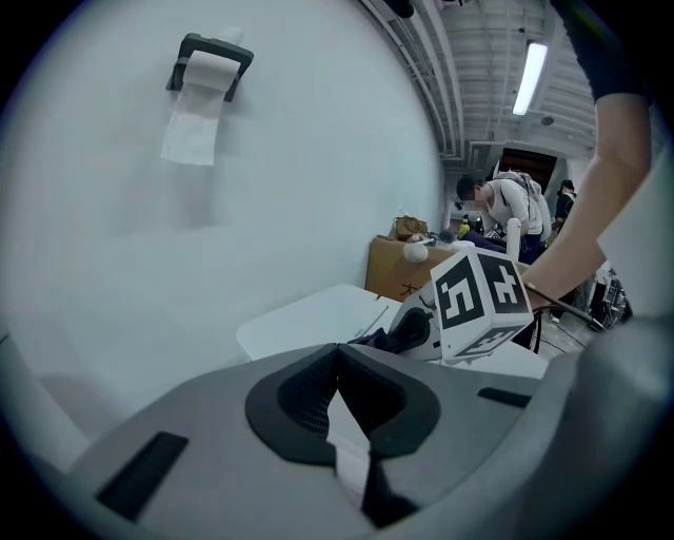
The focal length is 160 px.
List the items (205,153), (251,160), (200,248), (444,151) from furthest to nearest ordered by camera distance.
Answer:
(444,151) → (251,160) → (200,248) → (205,153)

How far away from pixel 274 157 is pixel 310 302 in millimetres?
417

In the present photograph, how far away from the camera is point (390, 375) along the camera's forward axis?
66mm

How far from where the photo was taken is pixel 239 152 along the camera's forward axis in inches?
12.16

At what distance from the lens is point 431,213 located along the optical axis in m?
2.207

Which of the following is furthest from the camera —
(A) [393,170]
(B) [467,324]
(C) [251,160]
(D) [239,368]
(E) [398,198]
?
(E) [398,198]

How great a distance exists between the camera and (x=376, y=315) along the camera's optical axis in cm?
37.5

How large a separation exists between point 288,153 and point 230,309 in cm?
48.0

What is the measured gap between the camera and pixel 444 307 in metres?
0.125

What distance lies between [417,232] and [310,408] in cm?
113.8

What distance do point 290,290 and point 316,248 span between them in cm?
17.9

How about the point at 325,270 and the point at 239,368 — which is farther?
the point at 325,270

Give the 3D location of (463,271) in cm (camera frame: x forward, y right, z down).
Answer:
(11.1, 10.4, 0.3)

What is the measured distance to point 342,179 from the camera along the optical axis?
0.613 meters

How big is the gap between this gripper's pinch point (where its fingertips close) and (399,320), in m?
0.148

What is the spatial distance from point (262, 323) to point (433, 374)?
1.014 feet

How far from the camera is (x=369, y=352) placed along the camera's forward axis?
0.091 m

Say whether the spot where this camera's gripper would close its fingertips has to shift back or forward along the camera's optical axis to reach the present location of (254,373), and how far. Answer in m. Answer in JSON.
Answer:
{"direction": "back", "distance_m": 0.046}

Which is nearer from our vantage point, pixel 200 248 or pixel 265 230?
pixel 200 248

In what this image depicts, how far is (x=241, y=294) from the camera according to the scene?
393mm

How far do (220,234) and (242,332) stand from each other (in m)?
0.236

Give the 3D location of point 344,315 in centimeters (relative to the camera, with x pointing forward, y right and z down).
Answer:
(36.1, 1.8, 11.2)

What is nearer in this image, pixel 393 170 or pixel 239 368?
pixel 239 368

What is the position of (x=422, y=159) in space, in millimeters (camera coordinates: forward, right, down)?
(1571, 1039, -1307)

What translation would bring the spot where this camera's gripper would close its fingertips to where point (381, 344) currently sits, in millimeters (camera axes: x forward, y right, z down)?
(101, 56, 57)

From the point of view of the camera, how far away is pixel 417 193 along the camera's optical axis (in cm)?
150.3

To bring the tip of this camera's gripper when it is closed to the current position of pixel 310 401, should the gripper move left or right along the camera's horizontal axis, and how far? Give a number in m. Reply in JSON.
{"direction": "left", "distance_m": 0.023}
